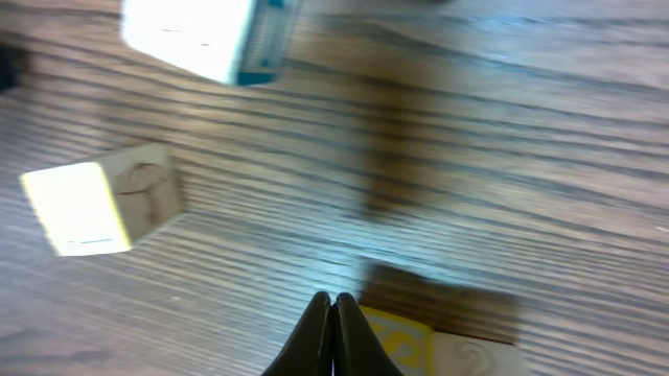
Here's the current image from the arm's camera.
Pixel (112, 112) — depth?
About 12.6 cm.
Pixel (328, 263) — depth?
About 12.7 cm.
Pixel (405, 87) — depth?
About 10.2 cm.
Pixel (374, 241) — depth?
About 12.0 cm.
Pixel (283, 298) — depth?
About 13.7 cm.
